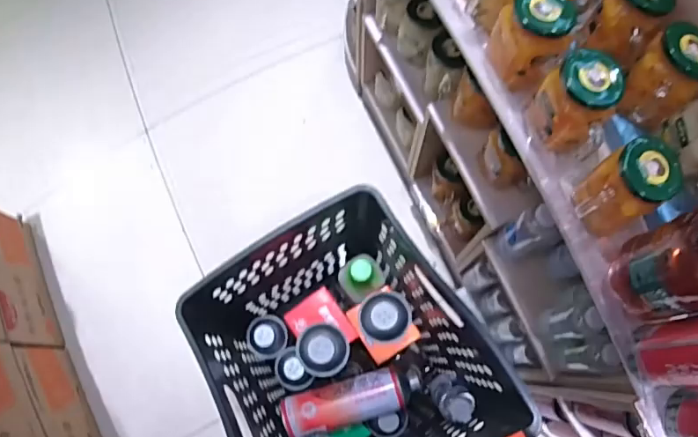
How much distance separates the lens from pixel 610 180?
0.53 meters

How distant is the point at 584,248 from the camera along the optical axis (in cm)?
59.9

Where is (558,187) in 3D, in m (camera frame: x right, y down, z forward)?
(0.241, -0.041, 0.600)

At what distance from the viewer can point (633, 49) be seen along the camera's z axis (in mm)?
530

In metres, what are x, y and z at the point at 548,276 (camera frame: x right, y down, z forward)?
(0.330, 0.091, 0.851)

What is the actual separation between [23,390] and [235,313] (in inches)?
22.40

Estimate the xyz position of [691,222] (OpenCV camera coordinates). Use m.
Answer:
(0.323, -0.009, 0.442)

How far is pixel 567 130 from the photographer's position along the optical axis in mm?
577

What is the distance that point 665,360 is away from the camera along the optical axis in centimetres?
48.9

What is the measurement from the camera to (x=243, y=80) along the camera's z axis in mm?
1515

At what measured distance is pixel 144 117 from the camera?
5.023 feet

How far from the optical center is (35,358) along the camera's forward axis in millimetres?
1170

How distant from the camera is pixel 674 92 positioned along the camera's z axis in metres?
0.51
